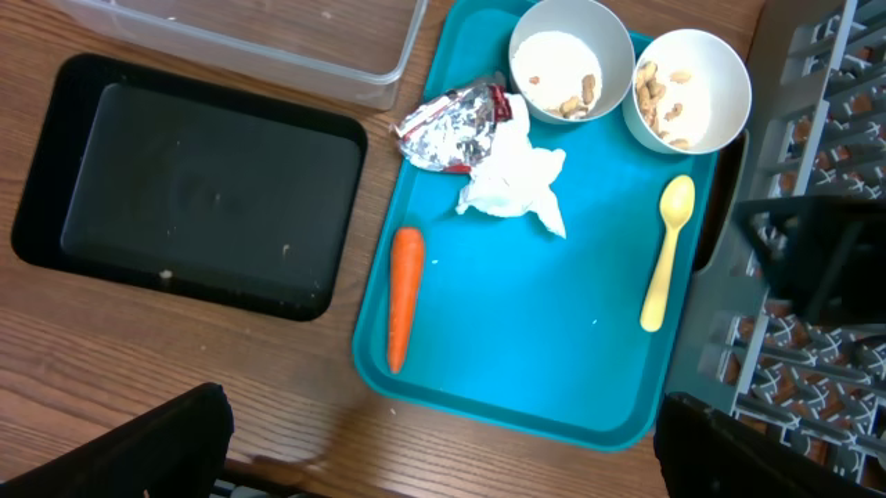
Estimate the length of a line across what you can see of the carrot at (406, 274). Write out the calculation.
True size ≈ 12.5 cm
Opposite edges: (404, 360), (408, 227)
Size in pixels = √((408 − 404)² + (360 − 227)²) = 133 px
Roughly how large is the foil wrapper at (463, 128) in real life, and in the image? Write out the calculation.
True size ≈ 10.5 cm
Opposite edges: (407, 159), (508, 105)
Size in pixels = √((508 − 407)² + (159 − 105)²) = 115 px
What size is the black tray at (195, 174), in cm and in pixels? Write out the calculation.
True size ≈ 27.2 cm
Opposite edges: (37, 153), (346, 228)
Size in pixels = √((346 − 37)² + (228 − 153)²) = 318 px
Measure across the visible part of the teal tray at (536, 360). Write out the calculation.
True size ≈ 30.3 cm
Opposite edges: (385, 223), (683, 299)
Size in pixels = √((683 − 385)² + (299 − 223)²) = 308 px
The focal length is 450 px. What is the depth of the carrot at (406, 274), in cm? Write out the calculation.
Depth = focal length × true size ÷ size in pixels = 450 × 12.5 ÷ 133 = 42.3 cm
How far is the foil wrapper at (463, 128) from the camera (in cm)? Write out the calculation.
Depth = focal length × true size ÷ size in pixels = 450 × 10.5 ÷ 115 = 41.1 cm
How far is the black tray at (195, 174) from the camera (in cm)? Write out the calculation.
Depth = focal length × true size ÷ size in pixels = 450 × 27.2 ÷ 318 = 38.5 cm
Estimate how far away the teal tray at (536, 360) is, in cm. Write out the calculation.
Depth = focal length × true size ÷ size in pixels = 450 × 30.3 ÷ 308 = 44.3 cm
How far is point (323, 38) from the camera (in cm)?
43.8
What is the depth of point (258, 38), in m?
0.433
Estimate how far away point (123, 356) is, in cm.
40.9
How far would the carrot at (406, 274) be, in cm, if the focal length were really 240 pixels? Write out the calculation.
Depth = focal length × true size ÷ size in pixels = 240 × 12.5 ÷ 133 = 22.6 cm
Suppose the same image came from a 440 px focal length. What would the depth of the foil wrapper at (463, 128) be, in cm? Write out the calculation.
Depth = focal length × true size ÷ size in pixels = 440 × 10.5 ÷ 115 = 40.2 cm
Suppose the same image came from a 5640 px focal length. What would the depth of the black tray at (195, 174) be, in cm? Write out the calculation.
Depth = focal length × true size ÷ size in pixels = 5640 × 27.2 ÷ 318 = 482.4 cm
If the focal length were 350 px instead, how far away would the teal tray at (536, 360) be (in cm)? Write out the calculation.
Depth = focal length × true size ÷ size in pixels = 350 × 30.3 ÷ 308 = 34.4 cm
